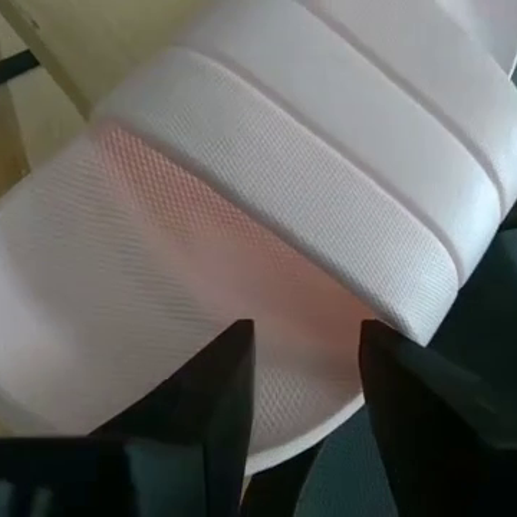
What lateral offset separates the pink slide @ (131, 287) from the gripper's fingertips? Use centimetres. Roughly 4.5 cm left for the pink slide @ (131, 287).
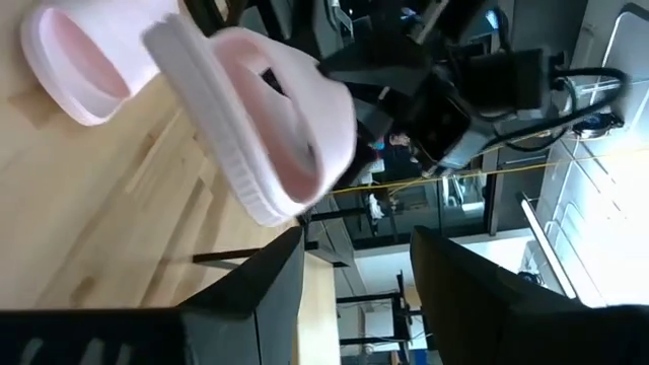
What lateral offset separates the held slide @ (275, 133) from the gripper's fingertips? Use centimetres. Roughly 4.3 cm left for the held slide @ (275, 133).
